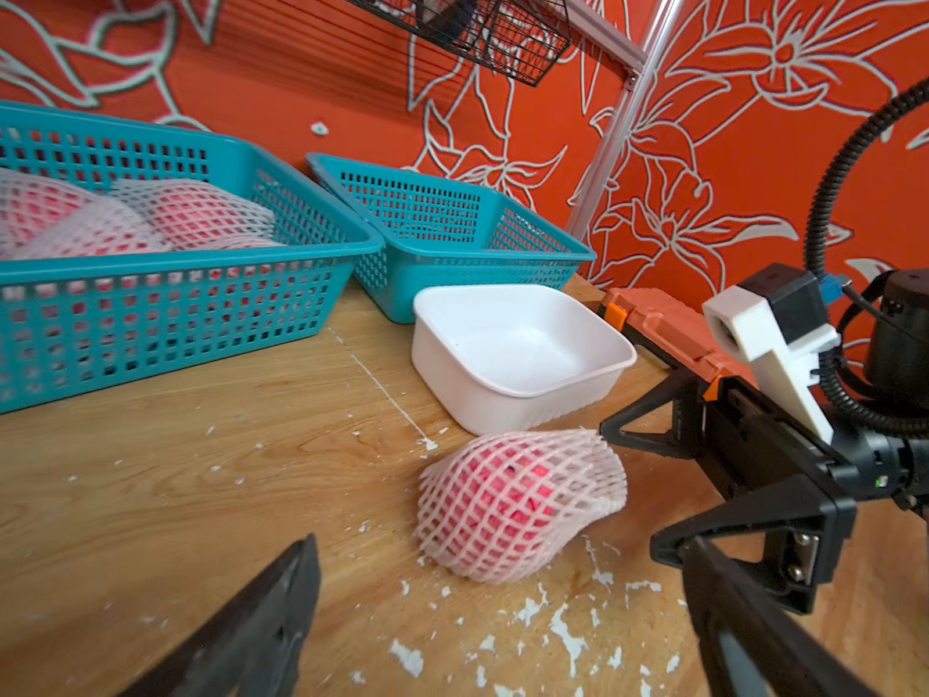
How much left-right adjustment before the fingers are lined up with the teal basket @ x=121, y=302?
Answer: 8.8 inches to the left
Give the along-axis distance from the fingertip plane to the teal basket @ x=121, y=302.
Answer: 5.9 inches
